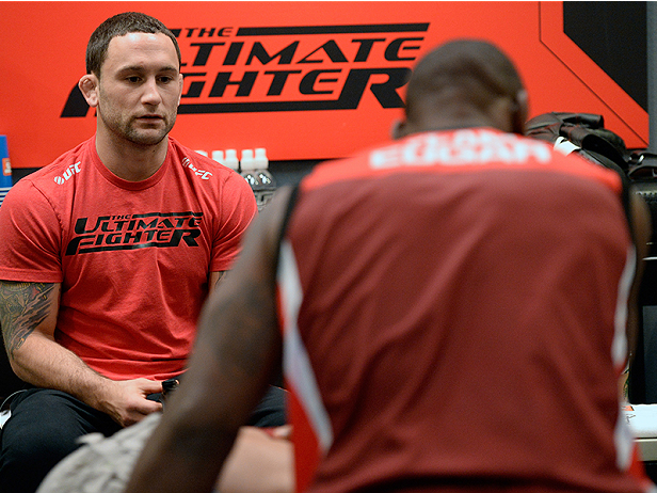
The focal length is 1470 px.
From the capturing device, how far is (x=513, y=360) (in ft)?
4.78

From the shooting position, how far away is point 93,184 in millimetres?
3699

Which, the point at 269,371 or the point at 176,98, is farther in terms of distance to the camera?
the point at 176,98

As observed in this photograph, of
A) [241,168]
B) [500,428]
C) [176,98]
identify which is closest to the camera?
[500,428]

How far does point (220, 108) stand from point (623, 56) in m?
1.53

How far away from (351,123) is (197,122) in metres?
0.58

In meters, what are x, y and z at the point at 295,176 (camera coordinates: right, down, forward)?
(-0.12, -0.27, 5.57)

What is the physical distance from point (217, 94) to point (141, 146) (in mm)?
1745

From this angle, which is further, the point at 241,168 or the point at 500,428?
the point at 241,168

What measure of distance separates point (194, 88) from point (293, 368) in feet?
12.8

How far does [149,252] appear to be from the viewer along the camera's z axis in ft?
11.9

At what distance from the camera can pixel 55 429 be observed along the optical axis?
3.10 metres

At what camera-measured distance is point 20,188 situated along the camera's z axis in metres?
3.63

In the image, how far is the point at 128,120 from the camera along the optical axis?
3680 millimetres

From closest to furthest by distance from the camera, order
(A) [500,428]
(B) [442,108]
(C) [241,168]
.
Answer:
(A) [500,428], (B) [442,108], (C) [241,168]

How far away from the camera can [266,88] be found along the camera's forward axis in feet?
17.9

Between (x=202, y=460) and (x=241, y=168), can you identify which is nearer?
(x=202, y=460)

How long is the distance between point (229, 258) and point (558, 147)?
1296mm

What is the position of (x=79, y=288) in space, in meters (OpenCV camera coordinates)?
(-0.61, 0.10, 3.58)

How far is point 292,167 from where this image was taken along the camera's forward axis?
557 centimetres

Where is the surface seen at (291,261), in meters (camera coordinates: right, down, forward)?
(-0.04, 0.02, 1.57)

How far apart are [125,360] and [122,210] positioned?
1.24 feet

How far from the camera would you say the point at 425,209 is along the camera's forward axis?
1.48 meters
